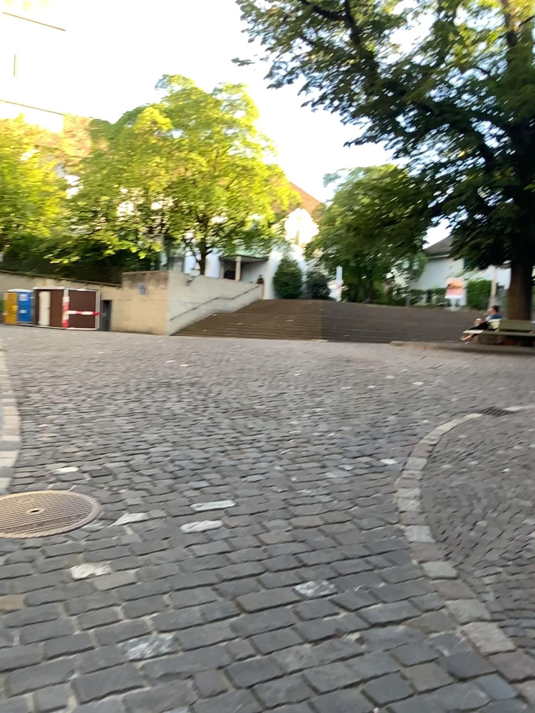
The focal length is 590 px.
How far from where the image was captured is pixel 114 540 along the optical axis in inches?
121

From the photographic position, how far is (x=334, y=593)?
2672 mm

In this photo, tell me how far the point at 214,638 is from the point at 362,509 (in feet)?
5.42

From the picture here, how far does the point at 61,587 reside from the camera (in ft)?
8.46

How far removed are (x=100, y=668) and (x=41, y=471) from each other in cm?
230

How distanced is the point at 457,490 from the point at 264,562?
5.80 feet

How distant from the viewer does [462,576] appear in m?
2.89

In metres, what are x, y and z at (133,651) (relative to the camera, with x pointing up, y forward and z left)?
(-1.11, 2.16, 0.48)

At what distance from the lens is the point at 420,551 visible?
3156 mm

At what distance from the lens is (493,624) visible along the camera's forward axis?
8.13ft

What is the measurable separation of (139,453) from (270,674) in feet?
8.87

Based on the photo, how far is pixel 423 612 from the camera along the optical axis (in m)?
2.56

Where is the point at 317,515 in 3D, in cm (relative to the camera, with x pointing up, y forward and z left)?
(-101, 358, -31)

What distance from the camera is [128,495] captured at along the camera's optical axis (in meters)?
3.70

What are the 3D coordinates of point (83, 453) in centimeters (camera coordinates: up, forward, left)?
(-80, 452, 140)

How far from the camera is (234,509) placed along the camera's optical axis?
356cm
